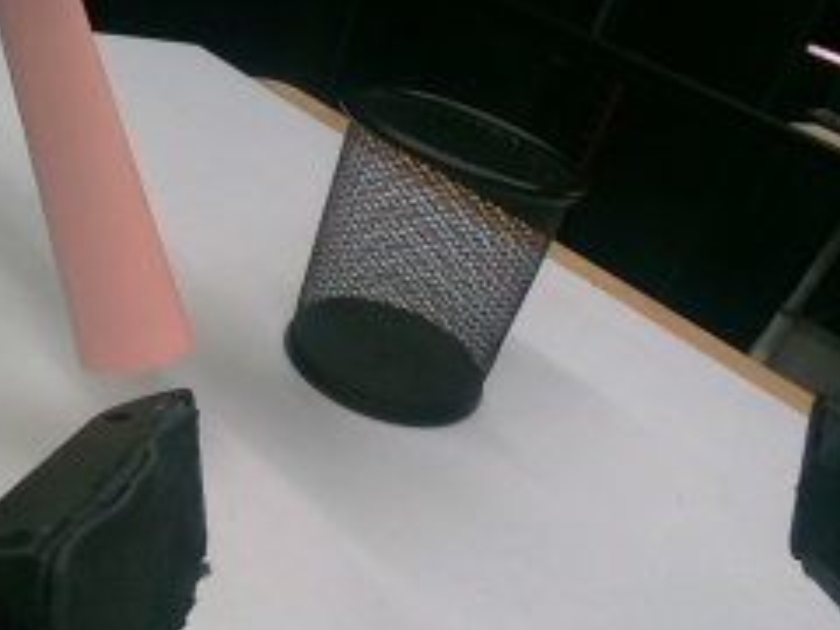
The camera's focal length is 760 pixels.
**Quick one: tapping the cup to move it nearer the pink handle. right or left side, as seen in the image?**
right

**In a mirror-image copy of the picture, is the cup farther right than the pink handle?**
no

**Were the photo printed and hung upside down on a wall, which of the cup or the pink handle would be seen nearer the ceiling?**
the pink handle

